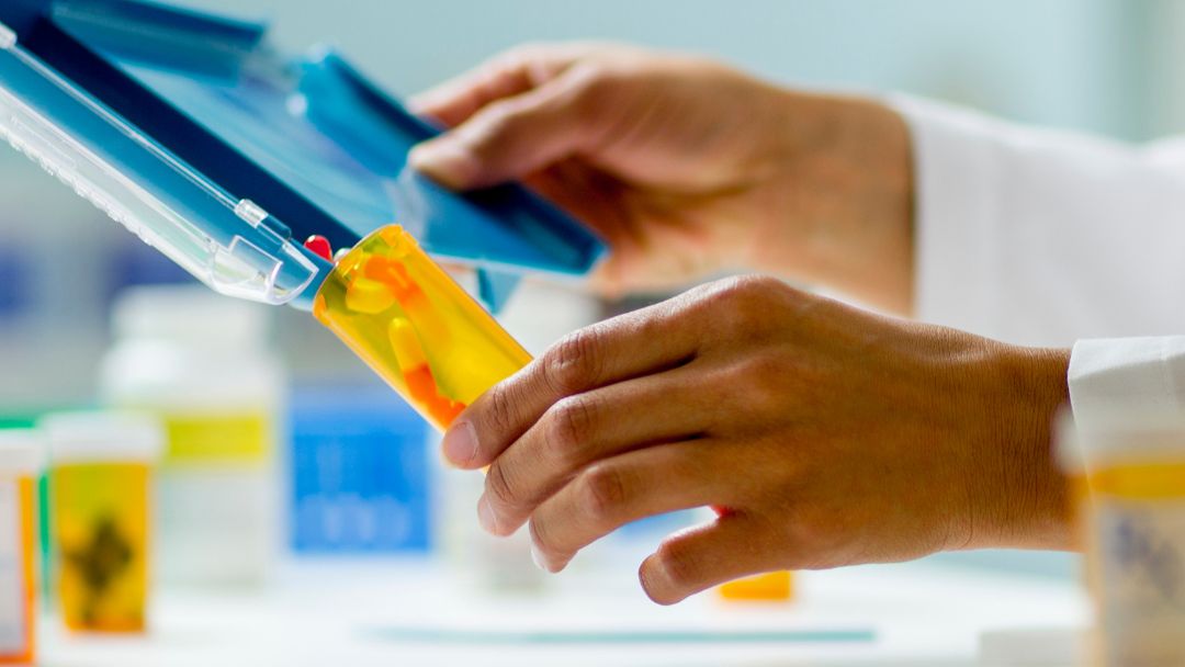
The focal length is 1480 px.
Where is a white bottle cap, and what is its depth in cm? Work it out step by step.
Pixel: (103, 438)
Edges: (46, 436), (164, 439)
Size in the image = √((164 − 46)² + (439 − 436)²) = 118 px
Real size ≈ 4.1 cm
Depth = focal length × real size / size in the image = 1480 × 4.1 / 118 = 51.4 cm
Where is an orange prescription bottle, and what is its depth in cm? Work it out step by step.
Pixel: (415, 325)
Edges: (339, 261), (486, 388)
Size in the image = √((486 − 339)² + (388 − 261)²) = 194 px
Real size ≈ 5.1 cm
Depth = focal length × real size / size in the image = 1480 × 5.1 / 194 = 38.9 cm
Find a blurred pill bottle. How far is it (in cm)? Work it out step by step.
Pixel: (205, 428)
Edges: (177, 285), (236, 584)
Size in the image = √((236 − 177)² + (584 − 285)²) = 305 px
Real size ≈ 12.8 cm
Depth = focal length × real size / size in the image = 1480 × 12.8 / 305 = 62.1 cm
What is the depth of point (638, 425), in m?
0.380
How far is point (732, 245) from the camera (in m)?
0.648
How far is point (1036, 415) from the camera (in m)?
0.388
